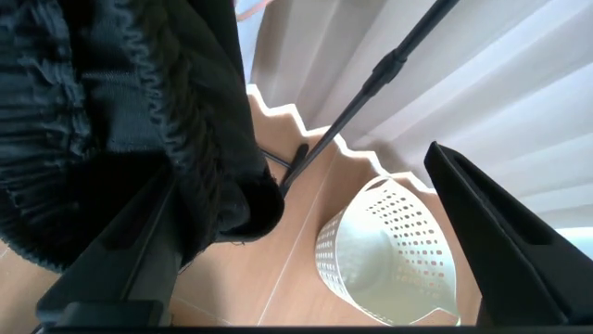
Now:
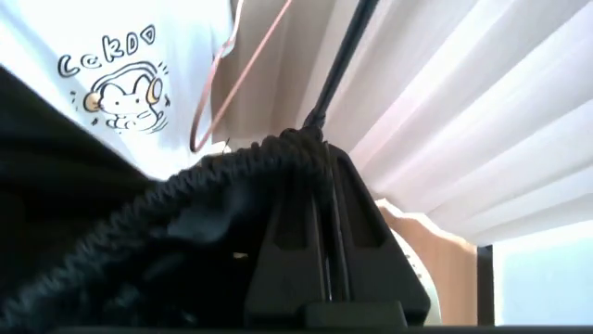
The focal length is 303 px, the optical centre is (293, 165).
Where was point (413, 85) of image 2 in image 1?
[490, 47]
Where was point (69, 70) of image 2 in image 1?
out of view
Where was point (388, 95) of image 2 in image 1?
[456, 54]
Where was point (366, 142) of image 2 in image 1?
[413, 105]
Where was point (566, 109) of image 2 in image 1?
out of view
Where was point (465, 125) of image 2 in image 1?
[533, 102]
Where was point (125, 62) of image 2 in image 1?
out of view
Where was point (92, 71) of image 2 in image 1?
out of view
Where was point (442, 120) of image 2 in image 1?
[508, 92]
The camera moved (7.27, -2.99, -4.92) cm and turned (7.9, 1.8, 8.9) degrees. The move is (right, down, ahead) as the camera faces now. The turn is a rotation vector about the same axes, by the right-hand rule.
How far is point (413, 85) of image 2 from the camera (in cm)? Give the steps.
Match in image 1: (490, 47)
Lens distortion: small
Without the rotation = (490, 47) rotated by (-7.9, -1.8, -8.9) degrees = (452, 69)
Parallax in x = 452 - 413 = 39 px
Pixels from centre = 452 - 293 = 159 px
Depth = (focal length * move right - pixels from centre * move ahead) / parallax = (303 * 7.27 - 159 * (-4.92)) / 39 = (2202.81 - (-782.28)) / 39 = 2985.09 / 39 = 76.5 cm
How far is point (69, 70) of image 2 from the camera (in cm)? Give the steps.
Match in image 1: out of view, so can't triangulate
Depth ≈ 45.1 cm
